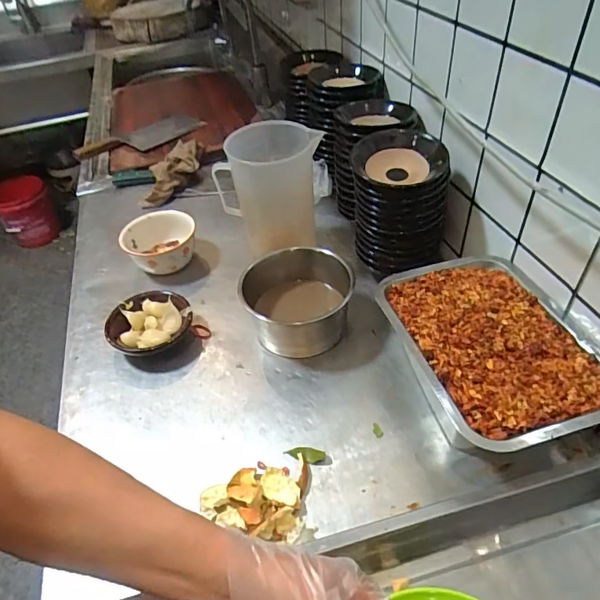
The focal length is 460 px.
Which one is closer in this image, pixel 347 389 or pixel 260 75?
pixel 347 389

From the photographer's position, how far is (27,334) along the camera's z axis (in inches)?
70.22

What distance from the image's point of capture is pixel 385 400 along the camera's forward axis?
575 millimetres

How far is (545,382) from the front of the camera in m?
0.451

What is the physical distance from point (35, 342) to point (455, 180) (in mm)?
1712

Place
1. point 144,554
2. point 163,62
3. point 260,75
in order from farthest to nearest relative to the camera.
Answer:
1. point 163,62
2. point 260,75
3. point 144,554

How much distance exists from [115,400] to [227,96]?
3.171 feet

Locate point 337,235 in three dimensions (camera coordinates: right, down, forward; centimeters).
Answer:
(7.2, -12.3, 87.3)

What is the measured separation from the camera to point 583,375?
17.97 inches

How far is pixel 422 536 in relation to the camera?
446mm

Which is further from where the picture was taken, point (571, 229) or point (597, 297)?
point (571, 229)

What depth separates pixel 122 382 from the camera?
617 millimetres

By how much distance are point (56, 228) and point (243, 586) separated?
7.139 feet

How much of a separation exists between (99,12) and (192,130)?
0.971 metres

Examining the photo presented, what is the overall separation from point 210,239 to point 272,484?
495mm

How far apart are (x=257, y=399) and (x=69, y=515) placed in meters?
0.306

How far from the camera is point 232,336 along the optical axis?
0.674 metres

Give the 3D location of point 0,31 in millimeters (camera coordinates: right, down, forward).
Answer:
(-1185, -1064, 1801)

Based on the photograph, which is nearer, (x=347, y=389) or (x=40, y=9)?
(x=347, y=389)

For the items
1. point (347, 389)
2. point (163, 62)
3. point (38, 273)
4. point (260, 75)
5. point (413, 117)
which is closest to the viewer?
point (347, 389)

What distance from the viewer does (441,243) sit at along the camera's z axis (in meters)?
0.696

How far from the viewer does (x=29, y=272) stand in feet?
6.761

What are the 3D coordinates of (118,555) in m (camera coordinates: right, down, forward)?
(-0.121, 0.170, 0.303)
